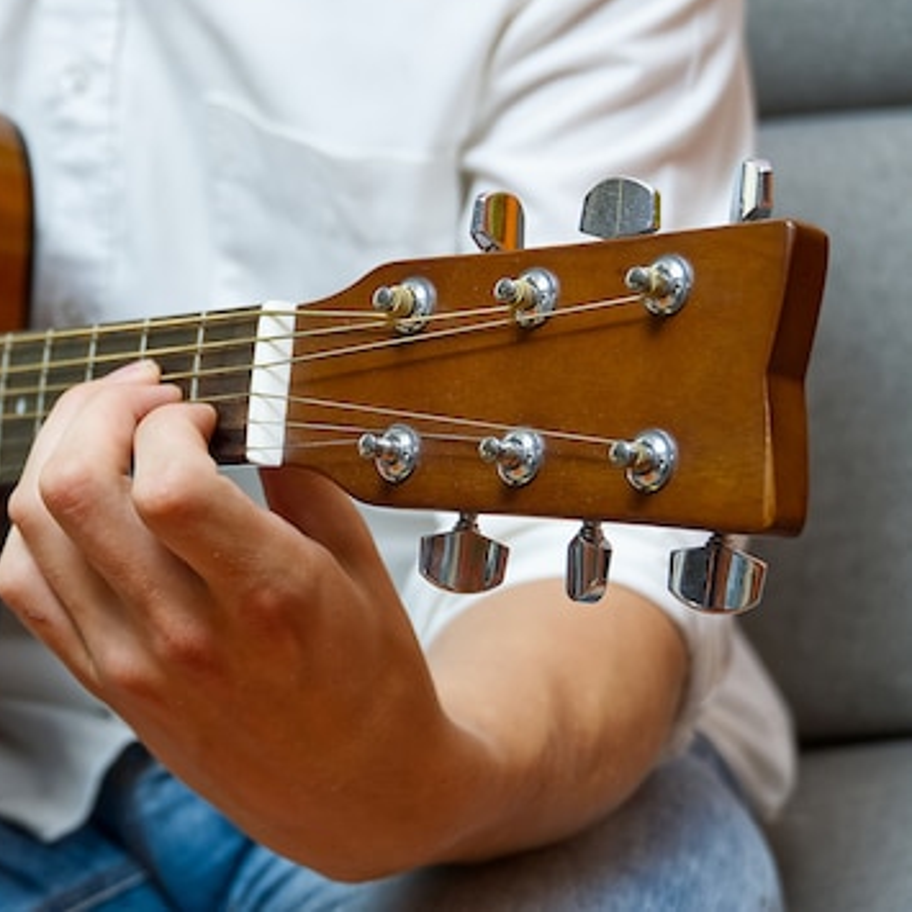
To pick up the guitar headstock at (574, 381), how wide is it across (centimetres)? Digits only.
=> 7.9
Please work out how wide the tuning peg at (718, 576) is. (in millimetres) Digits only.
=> 19
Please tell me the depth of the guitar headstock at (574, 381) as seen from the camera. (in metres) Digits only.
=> 0.834
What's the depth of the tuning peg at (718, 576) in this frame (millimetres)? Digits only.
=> 818
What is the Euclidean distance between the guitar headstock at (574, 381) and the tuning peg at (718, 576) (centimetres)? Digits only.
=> 6.1
